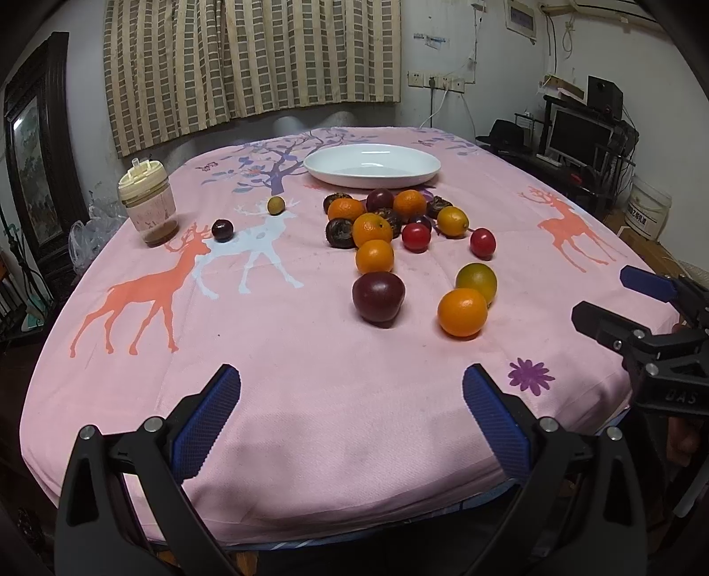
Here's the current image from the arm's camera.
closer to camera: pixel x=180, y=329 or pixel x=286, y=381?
pixel x=286, y=381

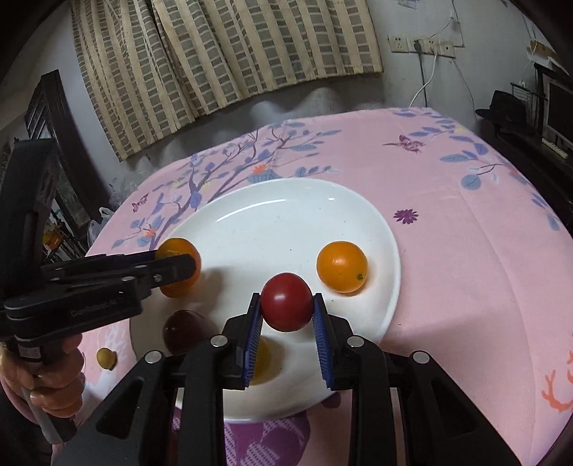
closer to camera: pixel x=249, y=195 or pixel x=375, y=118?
pixel x=249, y=195

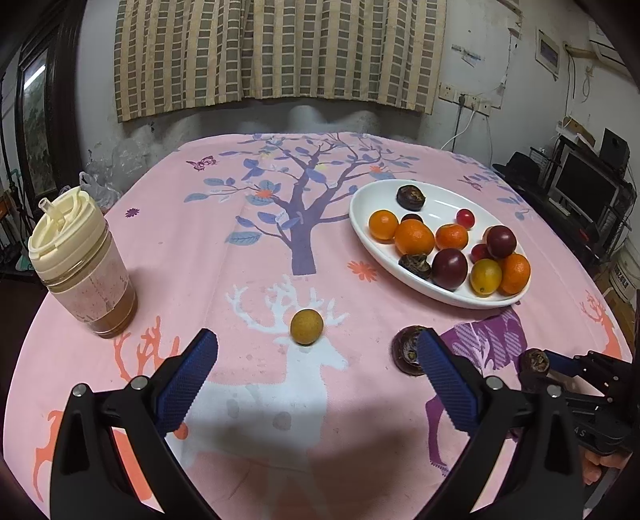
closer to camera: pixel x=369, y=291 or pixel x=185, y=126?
pixel x=369, y=291

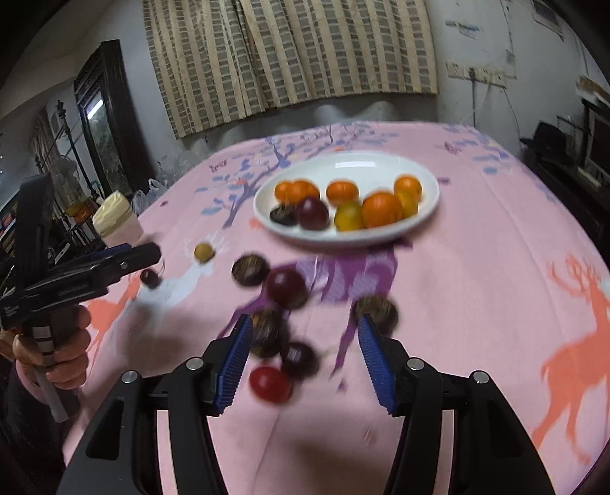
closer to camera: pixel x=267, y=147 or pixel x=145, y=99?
pixel x=267, y=147

